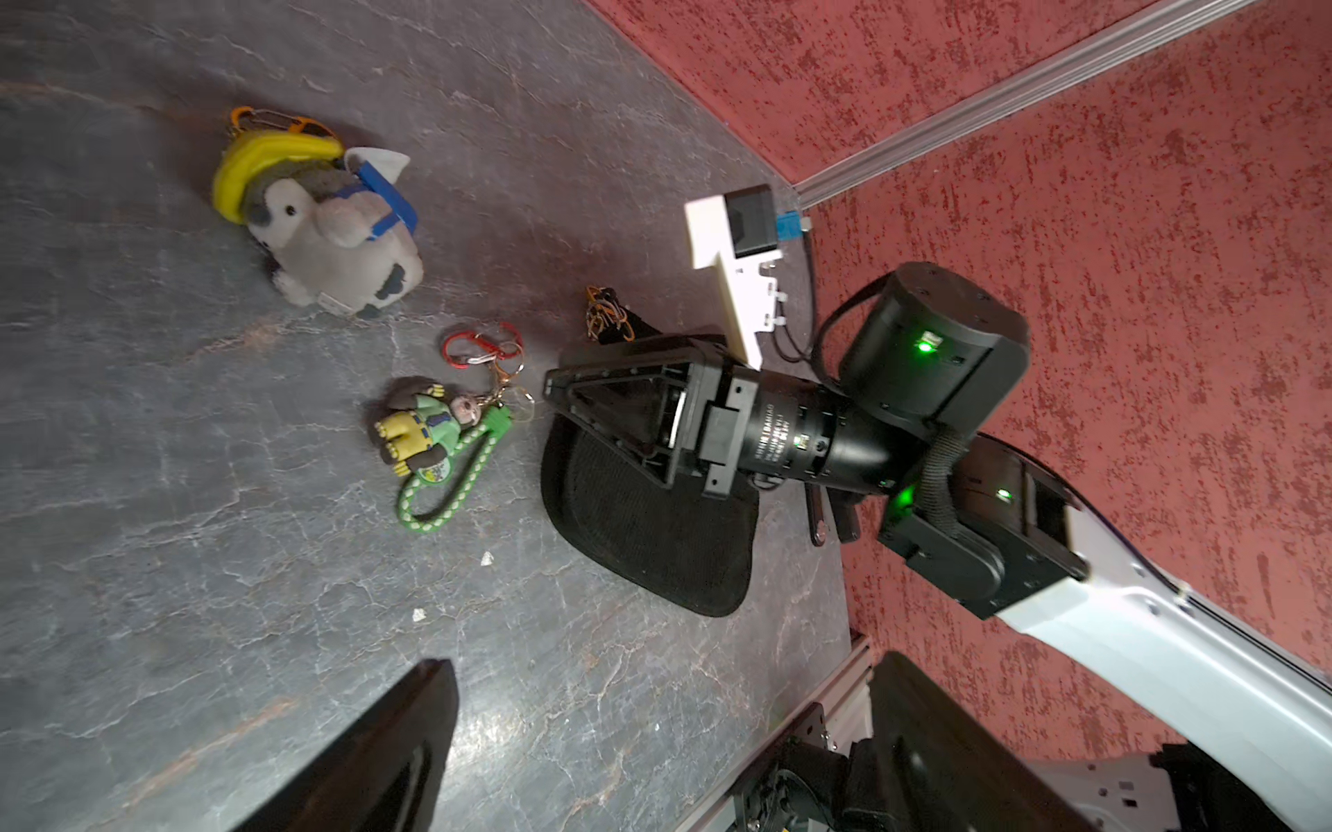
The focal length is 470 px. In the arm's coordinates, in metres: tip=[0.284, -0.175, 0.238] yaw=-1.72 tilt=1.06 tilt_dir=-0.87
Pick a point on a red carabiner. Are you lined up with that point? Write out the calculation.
Red carabiner: at (479, 350)
Where the gripper would land, going straight down: (325, 594)
Gap right in the image ≈ 0.069 m
Gap up in the image ≈ 0.143 m
Image right, in the arm's axes = (cos(yaw), sin(yaw)) = (cos(-1.72), sin(-1.72)) = (-0.149, -0.989)
Image up, in the arm's axes = (-sin(yaw), cos(yaw)) = (0.989, -0.149)
Move = gap right × image right + gap up × image up = 0.069 × (-0.149, -0.989) + 0.143 × (0.989, -0.149) = (0.131, -0.090) m
Target = tip + move = (0.284, -0.175) + (0.131, -0.090) = (0.415, -0.265) m
Length of the move = √(0.131² + (-0.090)²) = 0.159 m
Lined up (within 0.02 m)? 0.159 ≥ 0.02, so no
